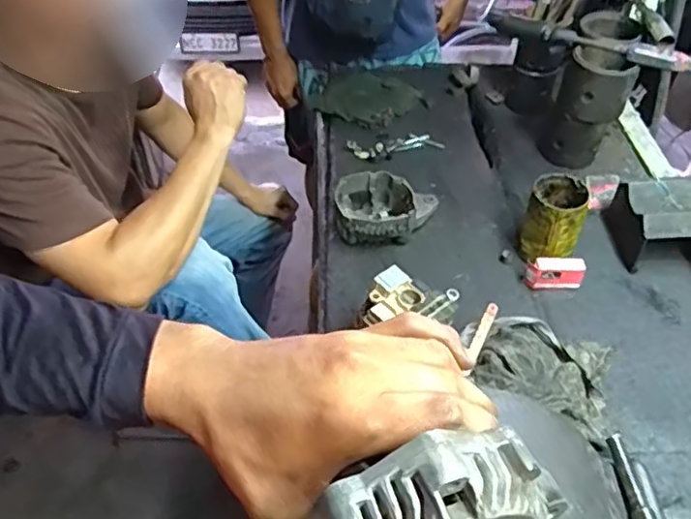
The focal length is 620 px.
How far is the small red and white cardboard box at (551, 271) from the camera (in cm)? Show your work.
Opposite edges: (524, 275), (585, 274)
Real span ≈ 8.2 cm
Apparent span = √((585 − 524)² + (275 − 274)²) = 61 px
Depth = focal length × real span ÷ apparent span = 620 × 8.2 ÷ 61 = 83.3 cm
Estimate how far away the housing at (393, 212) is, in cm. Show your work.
Opposite edges: (334, 202), (439, 202)
Real span ≈ 15.7 cm
Apparent span = 439 − 334 = 105 px
Depth = focal length × real span ÷ apparent span = 620 × 15.7 ÷ 105 = 92.7 cm
